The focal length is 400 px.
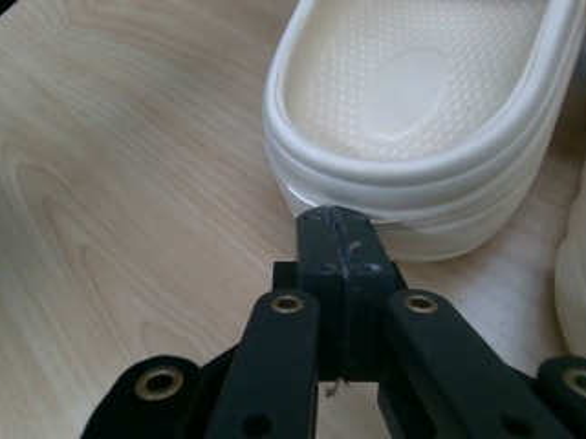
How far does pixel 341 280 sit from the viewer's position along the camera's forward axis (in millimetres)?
79

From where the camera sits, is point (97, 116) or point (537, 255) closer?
point (537, 255)

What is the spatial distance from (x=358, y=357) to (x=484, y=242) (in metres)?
0.087

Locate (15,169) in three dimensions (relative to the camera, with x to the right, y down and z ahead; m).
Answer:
(-0.169, -0.031, 0.243)

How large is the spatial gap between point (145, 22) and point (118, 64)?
3.7cm

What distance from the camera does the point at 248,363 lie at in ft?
0.191

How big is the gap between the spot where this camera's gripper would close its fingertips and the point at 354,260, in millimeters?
31

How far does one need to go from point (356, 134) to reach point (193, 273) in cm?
9.4

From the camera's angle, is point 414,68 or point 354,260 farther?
point 414,68

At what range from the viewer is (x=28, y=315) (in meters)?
0.193

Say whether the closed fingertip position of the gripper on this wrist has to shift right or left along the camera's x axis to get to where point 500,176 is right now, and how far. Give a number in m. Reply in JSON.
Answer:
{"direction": "right", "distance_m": 0.041}

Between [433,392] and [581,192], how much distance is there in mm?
121

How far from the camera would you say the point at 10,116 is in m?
0.269

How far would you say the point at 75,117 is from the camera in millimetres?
247

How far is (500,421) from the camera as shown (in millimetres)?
47

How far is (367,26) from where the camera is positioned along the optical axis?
0.161 metres

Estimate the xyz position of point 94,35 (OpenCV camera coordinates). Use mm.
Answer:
(-140, -130, 280)

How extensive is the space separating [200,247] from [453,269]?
0.106 meters

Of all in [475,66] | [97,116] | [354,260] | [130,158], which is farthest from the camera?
[97,116]

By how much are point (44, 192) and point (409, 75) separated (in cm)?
20.4

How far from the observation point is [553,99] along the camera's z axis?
0.096 m

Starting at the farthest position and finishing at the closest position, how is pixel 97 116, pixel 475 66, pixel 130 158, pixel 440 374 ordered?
pixel 97 116 → pixel 130 158 → pixel 475 66 → pixel 440 374

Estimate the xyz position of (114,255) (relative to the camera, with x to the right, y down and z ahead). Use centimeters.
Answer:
(-8.6, 1.7, 19.2)

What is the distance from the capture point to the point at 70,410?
0.543 feet

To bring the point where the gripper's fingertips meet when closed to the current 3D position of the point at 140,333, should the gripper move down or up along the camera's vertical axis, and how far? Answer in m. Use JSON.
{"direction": "down", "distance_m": 0.043}

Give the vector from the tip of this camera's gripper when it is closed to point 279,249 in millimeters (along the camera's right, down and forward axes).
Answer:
(-16, 6, 56)

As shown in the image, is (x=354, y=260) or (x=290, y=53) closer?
(x=354, y=260)
